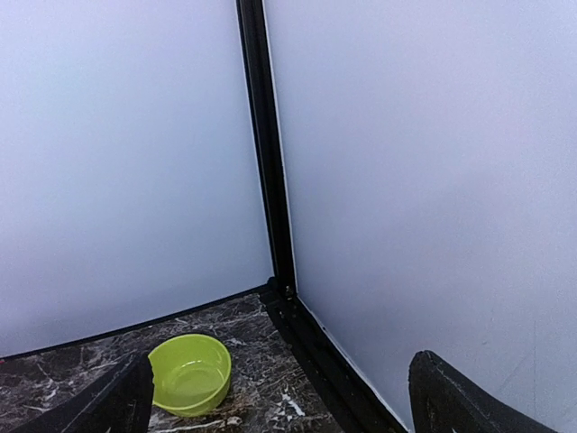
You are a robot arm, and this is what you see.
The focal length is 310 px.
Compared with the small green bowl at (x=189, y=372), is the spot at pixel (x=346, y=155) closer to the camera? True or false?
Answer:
true
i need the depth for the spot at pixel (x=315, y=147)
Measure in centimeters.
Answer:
From the lens, the spot at pixel (x=315, y=147) is about 36.2 cm away.
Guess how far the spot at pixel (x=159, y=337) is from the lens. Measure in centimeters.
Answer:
The z-distance from the camera to the spot at pixel (x=159, y=337) is 43.2 cm.
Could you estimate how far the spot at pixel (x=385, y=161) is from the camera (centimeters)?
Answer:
The camera is separated from the spot at pixel (x=385, y=161) by 25.2 cm.
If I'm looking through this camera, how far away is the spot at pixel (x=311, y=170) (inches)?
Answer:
The spot at pixel (x=311, y=170) sits 15.3 in from the camera.
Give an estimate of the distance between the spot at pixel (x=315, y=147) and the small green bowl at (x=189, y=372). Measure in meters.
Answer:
Measured point to point, the spot at pixel (x=315, y=147) and the small green bowl at (x=189, y=372) are 0.324 m apart.
